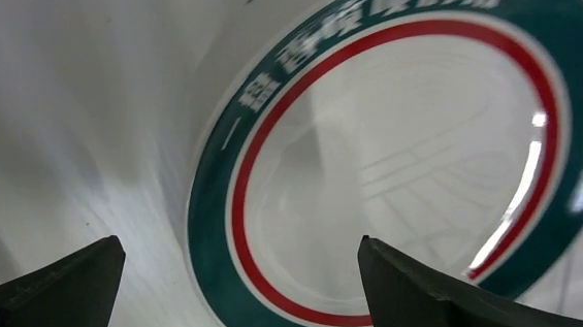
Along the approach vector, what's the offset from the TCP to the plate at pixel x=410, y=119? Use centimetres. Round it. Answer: 5 cm
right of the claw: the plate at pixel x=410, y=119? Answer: yep
